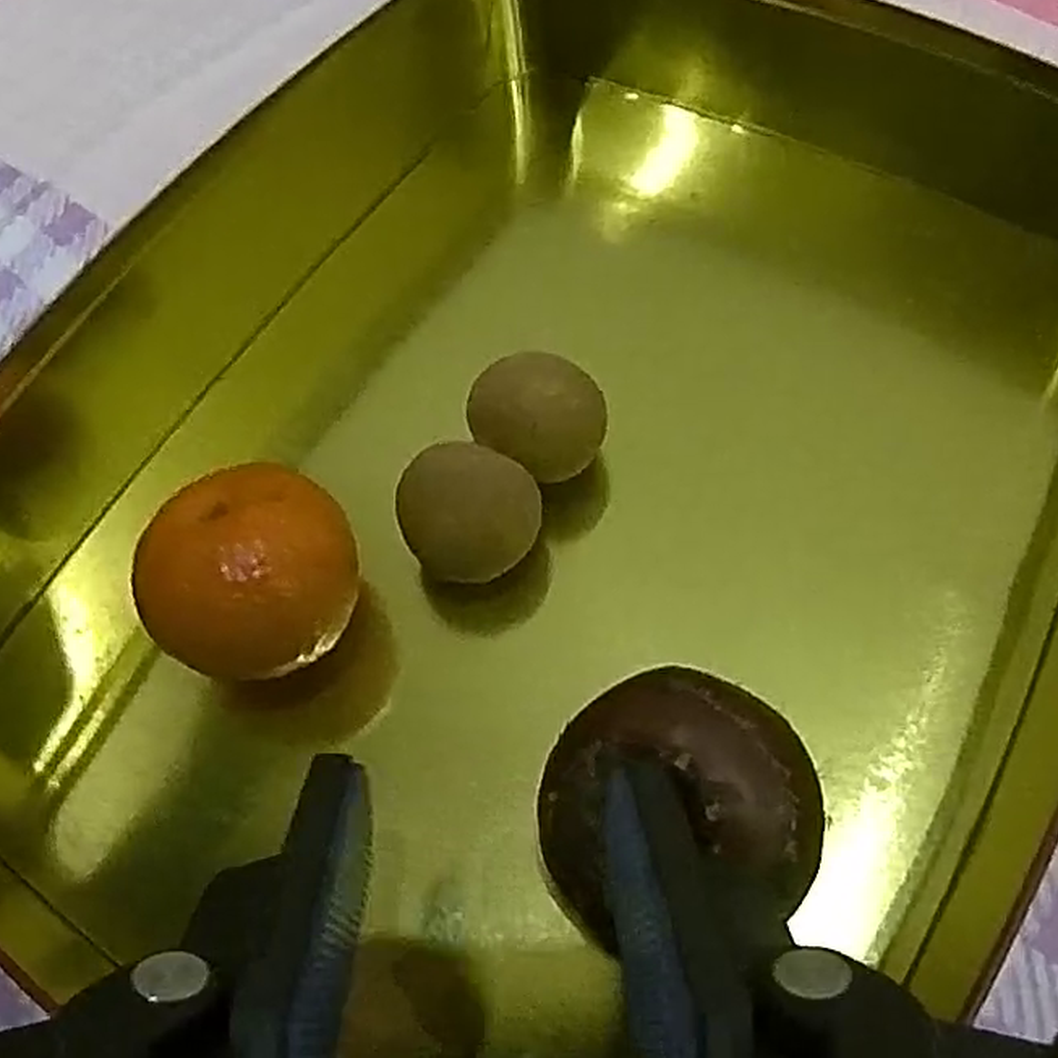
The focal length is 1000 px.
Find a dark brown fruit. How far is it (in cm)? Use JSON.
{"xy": [729, 750], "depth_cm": 12.4}
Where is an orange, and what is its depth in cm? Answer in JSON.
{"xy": [243, 575], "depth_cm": 15.0}
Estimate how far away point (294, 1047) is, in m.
0.072
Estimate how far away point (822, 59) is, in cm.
19.6
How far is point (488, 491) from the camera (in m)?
0.164
